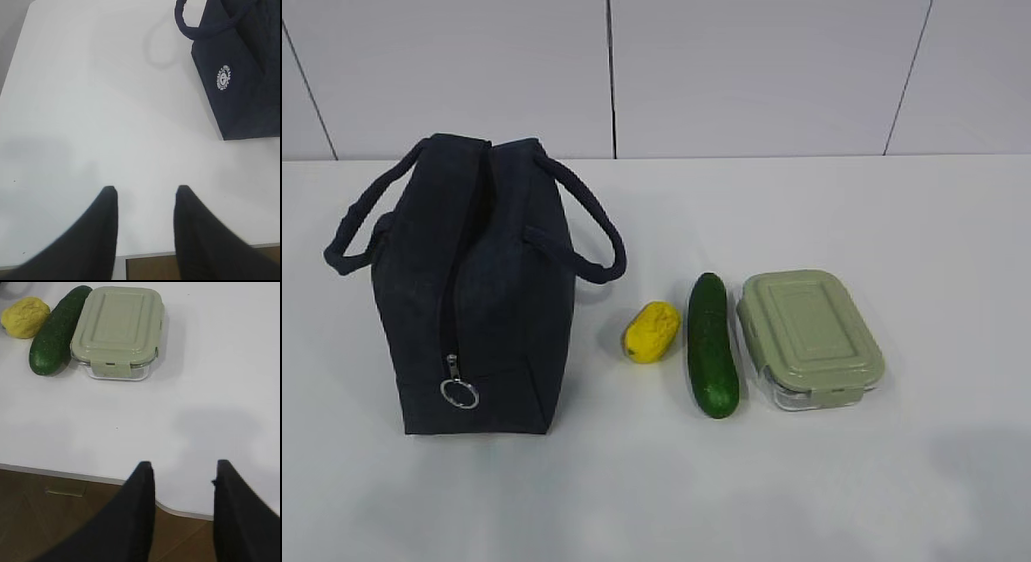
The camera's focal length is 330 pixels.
Input: What's the horizontal offset of the lunch box at (118, 331) from the tool tip in this view?
[1] 7.5cm to the left
[2] 7.5cm to the right
Output: [1]
Input: What's the horizontal offset of the rounded notch at (172, 509) from the tool tip in this view? (in cm)
Output: 0.9cm to the left.
Input: What's the depth of the lunch box at (118, 331) in this frame?
[1] 22.0cm
[2] 42.3cm
Output: [2]
Input: Estimate how far from the lens the rounded notch at (172, 509) is.
[1] 73.7cm
[2] 17.4cm
[3] 35.8cm
Output: [3]
